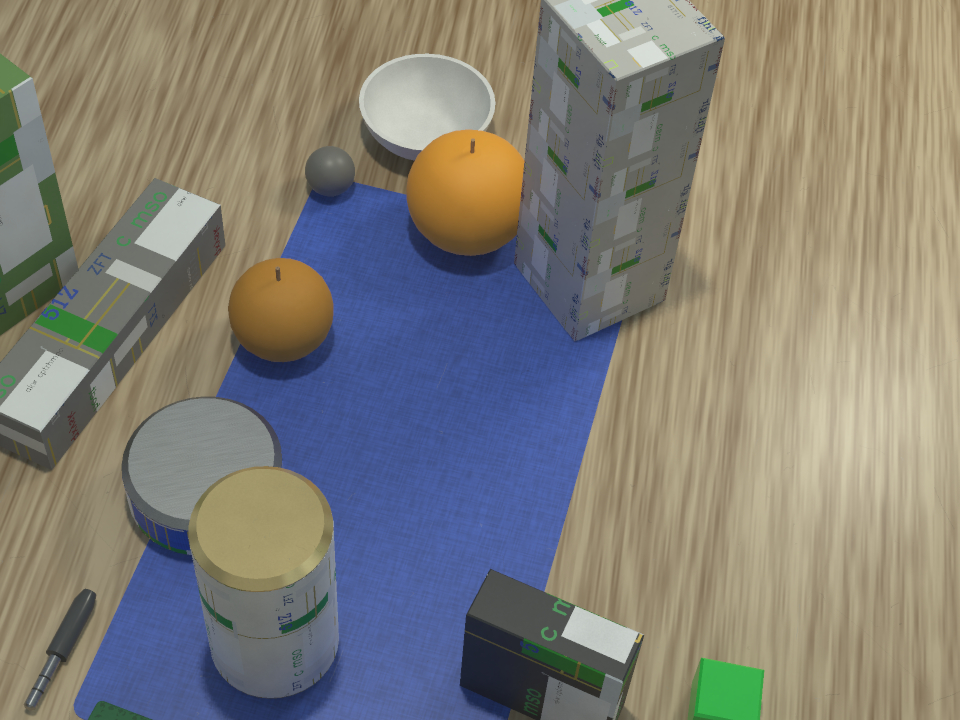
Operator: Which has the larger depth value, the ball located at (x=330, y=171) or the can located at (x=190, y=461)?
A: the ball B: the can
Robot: A
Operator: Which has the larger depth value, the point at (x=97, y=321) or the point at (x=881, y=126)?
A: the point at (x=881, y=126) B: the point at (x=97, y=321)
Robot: A
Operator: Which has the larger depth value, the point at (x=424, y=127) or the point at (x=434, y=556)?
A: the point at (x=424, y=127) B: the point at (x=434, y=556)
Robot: A
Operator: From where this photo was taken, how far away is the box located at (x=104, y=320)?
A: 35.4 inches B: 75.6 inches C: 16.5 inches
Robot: A
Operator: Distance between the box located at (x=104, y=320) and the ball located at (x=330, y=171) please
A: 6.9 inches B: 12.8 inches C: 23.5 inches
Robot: A
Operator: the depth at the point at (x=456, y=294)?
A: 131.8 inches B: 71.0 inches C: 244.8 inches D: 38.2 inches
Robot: D
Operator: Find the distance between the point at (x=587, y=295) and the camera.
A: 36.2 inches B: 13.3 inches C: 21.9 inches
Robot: A
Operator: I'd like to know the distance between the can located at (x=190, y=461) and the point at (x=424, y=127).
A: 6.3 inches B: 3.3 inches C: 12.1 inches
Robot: C
